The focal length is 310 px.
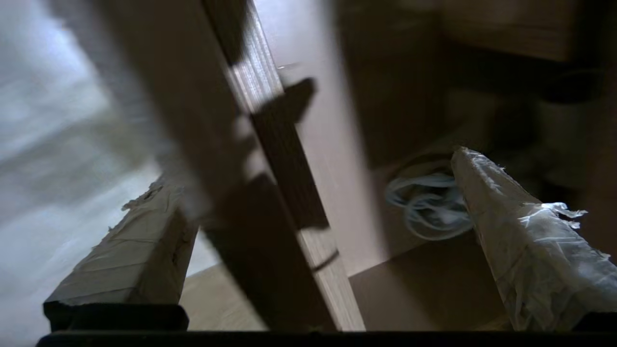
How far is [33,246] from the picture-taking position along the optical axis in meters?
0.51

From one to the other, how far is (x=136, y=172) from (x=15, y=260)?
25.2 centimetres

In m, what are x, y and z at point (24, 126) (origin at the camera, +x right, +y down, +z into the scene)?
(-0.387, -0.067, 0.425)

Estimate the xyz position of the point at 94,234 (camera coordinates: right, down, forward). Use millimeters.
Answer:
(-363, 101, 528)

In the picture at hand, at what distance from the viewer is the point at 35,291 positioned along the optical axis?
548mm

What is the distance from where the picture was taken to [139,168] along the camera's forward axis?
0.50m

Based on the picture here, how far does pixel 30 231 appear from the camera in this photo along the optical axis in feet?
1.62

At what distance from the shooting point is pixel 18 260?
20.16 inches

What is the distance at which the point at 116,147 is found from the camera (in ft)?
1.54

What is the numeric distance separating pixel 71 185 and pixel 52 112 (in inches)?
4.52

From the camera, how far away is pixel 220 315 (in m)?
0.55

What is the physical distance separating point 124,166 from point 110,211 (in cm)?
8.7

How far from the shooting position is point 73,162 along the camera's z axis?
1.521ft

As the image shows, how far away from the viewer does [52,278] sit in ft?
1.79

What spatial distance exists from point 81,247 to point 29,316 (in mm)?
182

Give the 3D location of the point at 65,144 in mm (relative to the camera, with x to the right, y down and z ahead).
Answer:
(-351, -45, 449)
